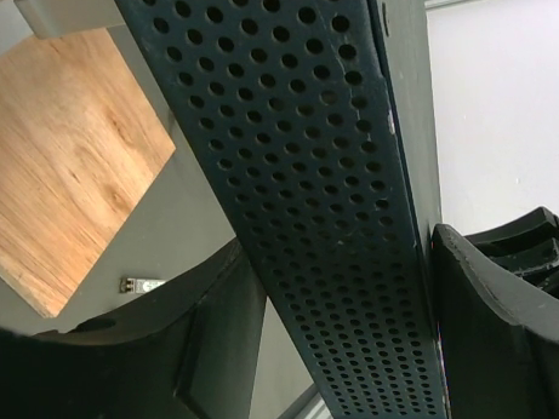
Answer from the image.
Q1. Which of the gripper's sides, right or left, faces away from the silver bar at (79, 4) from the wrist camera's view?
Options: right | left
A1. right

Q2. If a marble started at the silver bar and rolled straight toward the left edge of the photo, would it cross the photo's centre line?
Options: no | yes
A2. no

